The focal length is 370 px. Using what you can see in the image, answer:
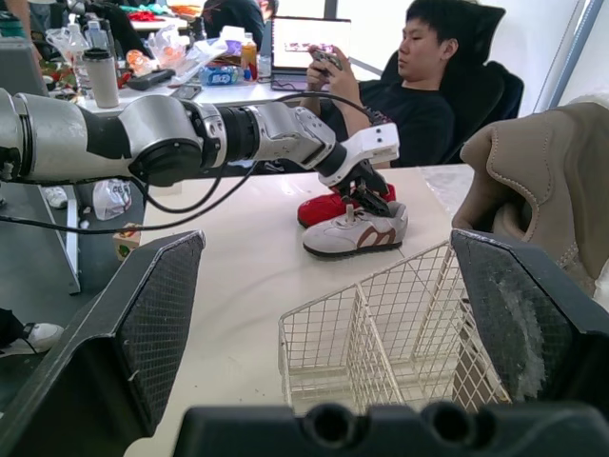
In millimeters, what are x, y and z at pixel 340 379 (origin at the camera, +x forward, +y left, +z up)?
(387, -37, -160)

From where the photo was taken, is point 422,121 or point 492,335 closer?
point 492,335

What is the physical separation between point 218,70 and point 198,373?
124.2 cm

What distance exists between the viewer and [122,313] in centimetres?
6.2

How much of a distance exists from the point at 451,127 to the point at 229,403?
0.898 metres

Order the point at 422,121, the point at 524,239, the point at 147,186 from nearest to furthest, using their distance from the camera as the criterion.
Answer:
1. the point at 524,239
2. the point at 147,186
3. the point at 422,121

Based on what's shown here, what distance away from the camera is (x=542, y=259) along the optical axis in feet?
0.233

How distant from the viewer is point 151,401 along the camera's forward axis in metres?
0.069

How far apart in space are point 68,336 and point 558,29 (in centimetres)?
120.5

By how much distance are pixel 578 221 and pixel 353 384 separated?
26.2 cm

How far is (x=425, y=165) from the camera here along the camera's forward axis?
0.980 meters

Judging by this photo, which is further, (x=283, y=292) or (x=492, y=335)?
(x=283, y=292)

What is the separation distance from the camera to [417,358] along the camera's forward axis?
0.409 meters

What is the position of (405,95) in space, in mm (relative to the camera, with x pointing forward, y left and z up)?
(1025, -278, 357)

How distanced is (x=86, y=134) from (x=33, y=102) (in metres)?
0.040

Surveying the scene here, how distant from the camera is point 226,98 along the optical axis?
1.290 m

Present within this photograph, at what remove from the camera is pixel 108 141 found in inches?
12.51

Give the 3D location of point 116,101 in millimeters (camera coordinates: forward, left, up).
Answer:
(1125, 570, 375)

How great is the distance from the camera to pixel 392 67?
1121 mm

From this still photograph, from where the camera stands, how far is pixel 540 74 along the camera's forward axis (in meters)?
0.979

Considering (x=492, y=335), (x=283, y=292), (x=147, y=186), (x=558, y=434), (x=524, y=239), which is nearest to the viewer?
(x=558, y=434)

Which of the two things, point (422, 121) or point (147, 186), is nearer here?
point (147, 186)

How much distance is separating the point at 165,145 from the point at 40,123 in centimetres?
9.1
